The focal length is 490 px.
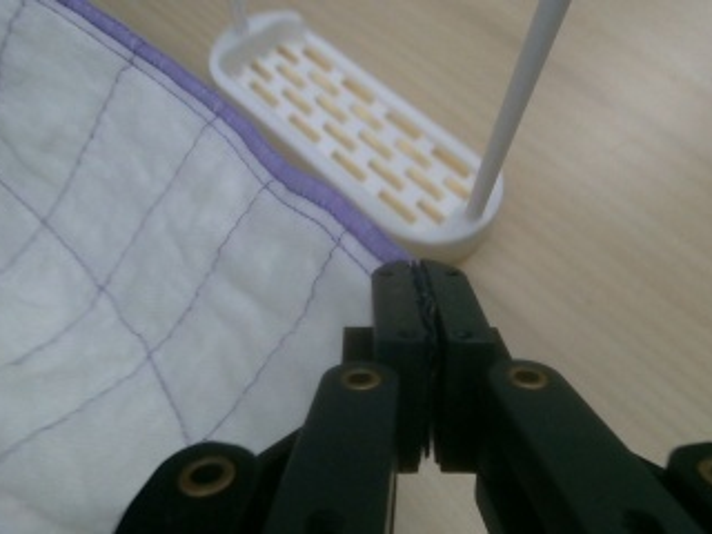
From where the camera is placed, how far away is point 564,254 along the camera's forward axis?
0.22m

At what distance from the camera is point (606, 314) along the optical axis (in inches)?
8.24

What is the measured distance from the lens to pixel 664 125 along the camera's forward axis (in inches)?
10.04

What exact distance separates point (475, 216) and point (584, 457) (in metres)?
0.15

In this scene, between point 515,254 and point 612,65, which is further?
point 612,65

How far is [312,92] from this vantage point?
25.1 cm

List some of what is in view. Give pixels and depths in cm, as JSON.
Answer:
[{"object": "cloth", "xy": [65, 256], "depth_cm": 22.1}]

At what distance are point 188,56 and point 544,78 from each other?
0.20m

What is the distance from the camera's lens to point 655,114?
0.848 feet

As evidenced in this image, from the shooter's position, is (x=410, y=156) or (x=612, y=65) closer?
(x=410, y=156)

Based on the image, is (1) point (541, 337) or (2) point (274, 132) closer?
(1) point (541, 337)

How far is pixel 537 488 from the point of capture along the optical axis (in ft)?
0.17

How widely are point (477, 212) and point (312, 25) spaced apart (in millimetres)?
171

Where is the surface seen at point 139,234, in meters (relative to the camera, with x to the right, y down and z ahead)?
(-0.095, -0.014, 0.213)

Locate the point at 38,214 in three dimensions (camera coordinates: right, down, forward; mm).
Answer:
(-147, -24, 228)

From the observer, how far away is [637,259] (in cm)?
22.1

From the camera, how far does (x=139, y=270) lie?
0.21 m

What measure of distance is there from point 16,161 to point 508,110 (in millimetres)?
224
